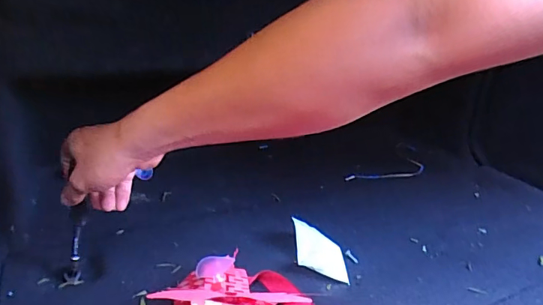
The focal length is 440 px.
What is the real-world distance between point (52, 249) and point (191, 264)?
0.611 feet

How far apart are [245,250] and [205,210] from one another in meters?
0.12

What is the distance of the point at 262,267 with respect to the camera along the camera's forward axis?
56.7cm

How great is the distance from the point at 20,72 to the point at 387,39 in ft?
1.53

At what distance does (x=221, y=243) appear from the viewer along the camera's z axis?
0.60 m

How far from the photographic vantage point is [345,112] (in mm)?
340

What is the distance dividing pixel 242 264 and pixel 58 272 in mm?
231

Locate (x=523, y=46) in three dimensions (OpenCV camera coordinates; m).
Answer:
(0.139, -0.059, 0.254)

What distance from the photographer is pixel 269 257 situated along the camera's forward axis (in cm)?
58.5

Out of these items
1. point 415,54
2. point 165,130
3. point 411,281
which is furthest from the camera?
point 411,281

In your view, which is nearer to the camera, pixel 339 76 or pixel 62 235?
pixel 339 76

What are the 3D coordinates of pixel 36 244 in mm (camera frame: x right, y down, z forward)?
(-310, 122, 563)

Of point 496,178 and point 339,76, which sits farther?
point 496,178

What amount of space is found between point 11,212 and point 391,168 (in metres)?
0.67

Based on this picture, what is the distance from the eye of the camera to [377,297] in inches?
20.00

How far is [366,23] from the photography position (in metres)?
0.29

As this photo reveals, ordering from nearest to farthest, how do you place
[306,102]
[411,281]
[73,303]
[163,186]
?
[306,102] → [73,303] → [411,281] → [163,186]

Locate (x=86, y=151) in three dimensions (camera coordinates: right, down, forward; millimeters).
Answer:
(-175, -1, 406)

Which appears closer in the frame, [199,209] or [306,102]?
[306,102]

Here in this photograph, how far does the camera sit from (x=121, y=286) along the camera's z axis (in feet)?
1.68

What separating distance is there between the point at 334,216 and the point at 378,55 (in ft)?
1.44

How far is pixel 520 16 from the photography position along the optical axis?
0.24 metres

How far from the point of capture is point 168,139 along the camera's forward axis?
388 mm
